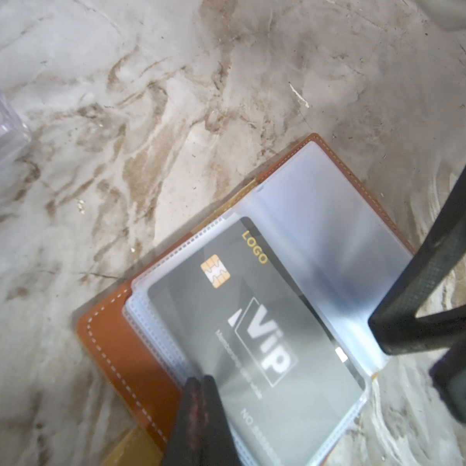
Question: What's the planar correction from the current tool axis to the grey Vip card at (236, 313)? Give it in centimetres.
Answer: Right 1.6 cm, up 1.8 cm

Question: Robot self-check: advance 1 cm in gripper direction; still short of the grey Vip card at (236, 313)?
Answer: Yes

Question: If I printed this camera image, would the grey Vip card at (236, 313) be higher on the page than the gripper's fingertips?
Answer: Yes

